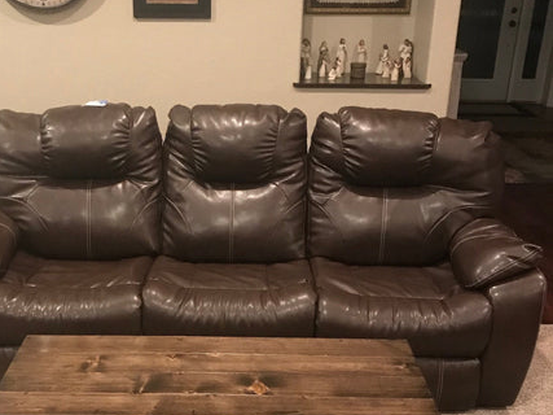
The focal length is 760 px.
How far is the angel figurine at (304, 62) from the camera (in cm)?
458.2
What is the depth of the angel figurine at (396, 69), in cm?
453.9
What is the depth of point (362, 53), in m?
4.64
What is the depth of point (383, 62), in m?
4.63
